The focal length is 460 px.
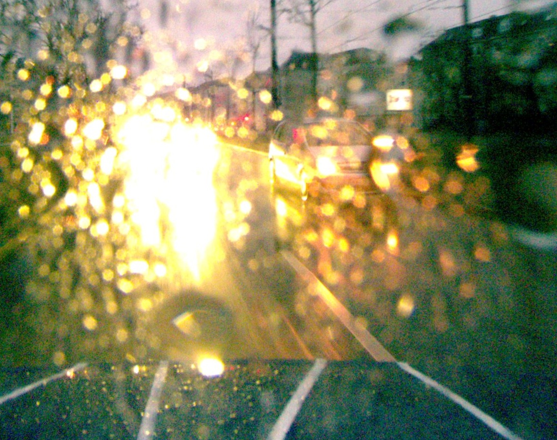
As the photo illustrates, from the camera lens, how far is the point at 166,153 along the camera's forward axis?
716 inches

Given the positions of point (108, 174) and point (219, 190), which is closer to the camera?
point (219, 190)

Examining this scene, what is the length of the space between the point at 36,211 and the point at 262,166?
6.45 m

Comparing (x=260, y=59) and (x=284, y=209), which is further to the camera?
(x=260, y=59)

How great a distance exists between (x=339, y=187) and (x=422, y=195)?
1554mm

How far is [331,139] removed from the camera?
9490 mm

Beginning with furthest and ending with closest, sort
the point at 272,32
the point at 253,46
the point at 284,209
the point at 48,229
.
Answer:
the point at 253,46
the point at 272,32
the point at 284,209
the point at 48,229

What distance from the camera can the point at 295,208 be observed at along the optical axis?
9647mm

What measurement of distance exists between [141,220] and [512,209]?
589 centimetres

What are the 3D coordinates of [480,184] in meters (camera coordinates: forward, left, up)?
(12.12, -4.45, 0.94)

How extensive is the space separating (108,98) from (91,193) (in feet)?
146

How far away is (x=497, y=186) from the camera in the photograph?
465 inches

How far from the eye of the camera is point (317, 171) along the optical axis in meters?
9.57

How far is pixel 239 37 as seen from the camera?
85.8ft

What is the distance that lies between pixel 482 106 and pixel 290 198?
132ft

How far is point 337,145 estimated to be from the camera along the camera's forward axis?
376 inches

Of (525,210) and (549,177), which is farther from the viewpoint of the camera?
(549,177)

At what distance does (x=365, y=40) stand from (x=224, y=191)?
16013 millimetres

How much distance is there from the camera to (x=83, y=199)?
10.1m

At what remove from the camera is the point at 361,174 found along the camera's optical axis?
9635mm

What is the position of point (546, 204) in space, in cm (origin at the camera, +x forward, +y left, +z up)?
(894, -420, 37)

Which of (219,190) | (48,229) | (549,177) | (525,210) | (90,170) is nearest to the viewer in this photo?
(48,229)

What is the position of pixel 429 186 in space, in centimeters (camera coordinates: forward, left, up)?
(1061, -296, 77)
